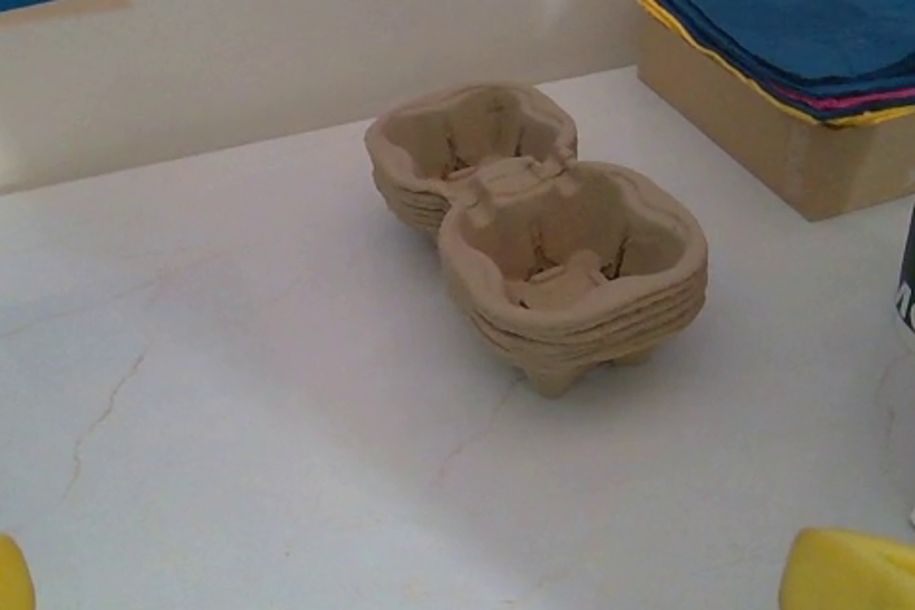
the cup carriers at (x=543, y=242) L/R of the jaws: Right.
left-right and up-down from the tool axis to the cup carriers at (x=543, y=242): Right: 0.07 m, then down: 0.07 m.
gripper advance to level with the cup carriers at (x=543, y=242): 0.28 m.
